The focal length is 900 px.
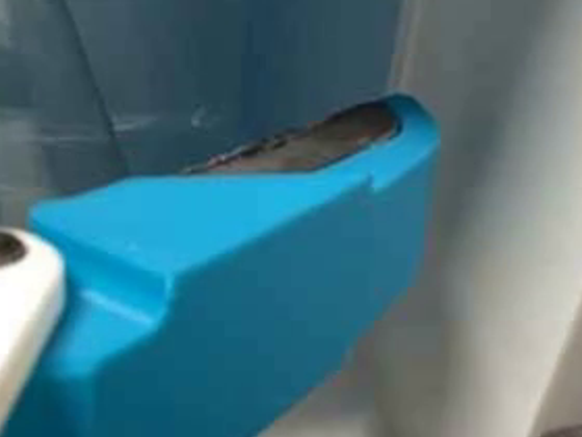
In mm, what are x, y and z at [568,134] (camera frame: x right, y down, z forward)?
(49, -15, 159)

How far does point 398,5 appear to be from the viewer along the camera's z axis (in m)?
0.213

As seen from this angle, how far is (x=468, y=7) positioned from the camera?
0.184m

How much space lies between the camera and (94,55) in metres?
0.322

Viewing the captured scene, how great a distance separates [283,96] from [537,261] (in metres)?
0.137

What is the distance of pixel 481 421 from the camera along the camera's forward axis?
0.619 feet

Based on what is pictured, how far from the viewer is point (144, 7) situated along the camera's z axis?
31.9 centimetres

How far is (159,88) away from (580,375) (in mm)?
208

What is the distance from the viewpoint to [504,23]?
17.3 cm

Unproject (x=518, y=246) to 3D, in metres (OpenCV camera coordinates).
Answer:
(0.044, 0.005, 0.174)

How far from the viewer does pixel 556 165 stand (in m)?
0.163

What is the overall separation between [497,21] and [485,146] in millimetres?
24

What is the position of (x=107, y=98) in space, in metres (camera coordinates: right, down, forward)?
(-0.067, -0.043, 0.331)

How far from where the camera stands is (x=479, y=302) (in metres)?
0.187

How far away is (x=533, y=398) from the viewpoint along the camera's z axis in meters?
0.173
